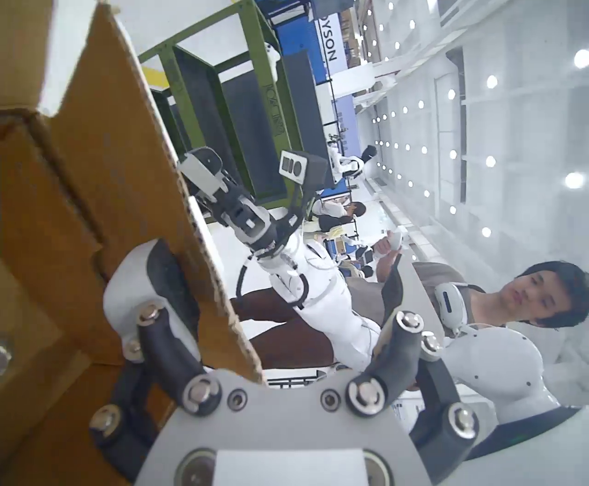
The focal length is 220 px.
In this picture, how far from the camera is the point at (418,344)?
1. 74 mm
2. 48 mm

1

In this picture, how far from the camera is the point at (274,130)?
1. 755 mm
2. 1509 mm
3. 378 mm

1

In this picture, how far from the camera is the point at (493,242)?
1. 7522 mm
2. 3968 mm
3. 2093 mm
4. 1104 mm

2

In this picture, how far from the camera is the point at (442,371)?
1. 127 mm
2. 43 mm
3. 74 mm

3

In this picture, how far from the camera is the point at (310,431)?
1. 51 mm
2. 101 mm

1

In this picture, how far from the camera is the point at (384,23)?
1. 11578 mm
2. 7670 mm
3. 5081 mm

3

